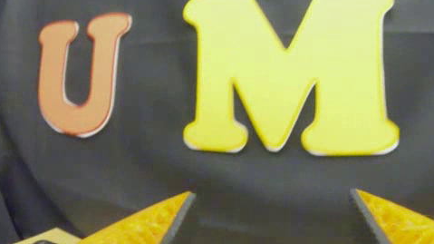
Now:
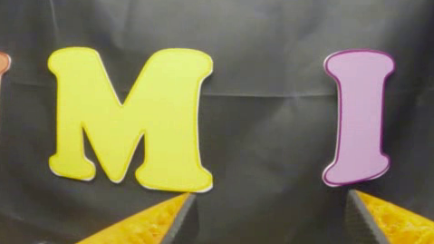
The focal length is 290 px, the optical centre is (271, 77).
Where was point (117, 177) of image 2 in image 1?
[277, 143]
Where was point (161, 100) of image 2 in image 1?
[337, 40]
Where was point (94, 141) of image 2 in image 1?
[248, 99]
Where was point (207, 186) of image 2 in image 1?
[392, 144]
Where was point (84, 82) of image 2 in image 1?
[234, 28]
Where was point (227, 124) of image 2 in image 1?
[412, 67]
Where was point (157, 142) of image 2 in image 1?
[331, 93]
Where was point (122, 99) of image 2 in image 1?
[286, 43]
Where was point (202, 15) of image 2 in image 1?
out of view
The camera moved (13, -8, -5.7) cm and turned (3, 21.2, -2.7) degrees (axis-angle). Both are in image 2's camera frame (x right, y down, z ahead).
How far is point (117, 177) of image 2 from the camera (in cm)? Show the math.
In image 1: (277, 143)
Lens distortion: too large to triangulate
Depth ~ 43.7 cm
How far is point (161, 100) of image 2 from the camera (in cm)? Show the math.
In image 1: (337, 40)
Lens distortion: too large to triangulate
Depth ~ 46.8 cm
